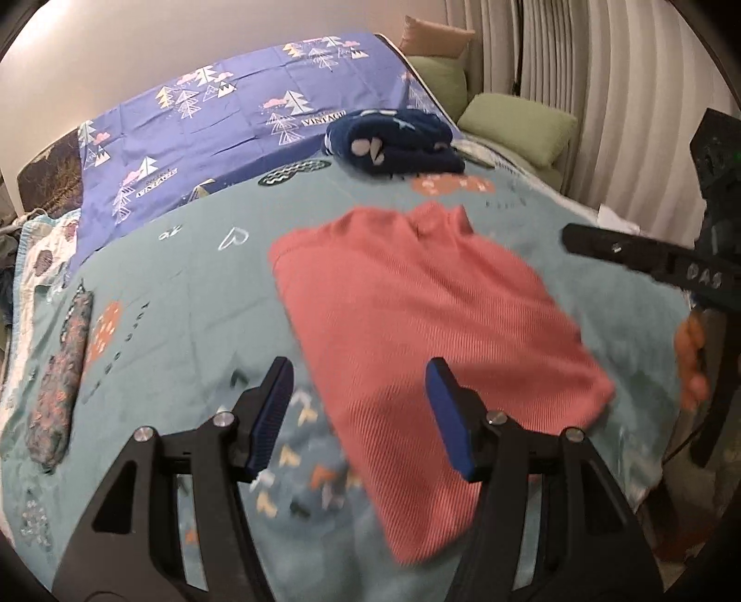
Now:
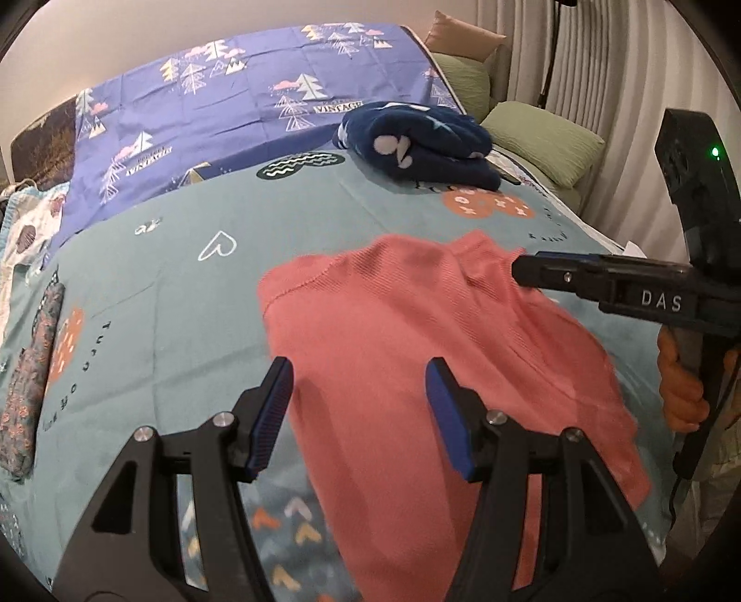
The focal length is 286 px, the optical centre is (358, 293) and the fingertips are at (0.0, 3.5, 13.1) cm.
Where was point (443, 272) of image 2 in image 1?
[400, 231]
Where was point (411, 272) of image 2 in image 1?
[379, 234]
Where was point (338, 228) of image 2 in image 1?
[330, 216]
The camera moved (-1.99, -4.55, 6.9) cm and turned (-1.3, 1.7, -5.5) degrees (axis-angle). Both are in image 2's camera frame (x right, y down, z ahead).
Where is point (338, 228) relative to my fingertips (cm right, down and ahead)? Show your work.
In image 1: (330, 216)
Lens distortion: too large to triangulate
Depth ≈ 27.4 cm
Right of the camera = (x − centre x) × depth / focal length = (338 − 358) × 27.4 / 286 = -1.9 cm
Down from the camera = (y − centre y) × depth / focal length = (228 − 293) × 27.4 / 286 = -6.2 cm
Offset = (right, down, depth) − fingertips = (-1.9, -6.2, 27.4) − (0.0, 3.5, 13.1) = (-1.9, -9.7, 14.3) cm
Would the fingertips close on that exact spot? no
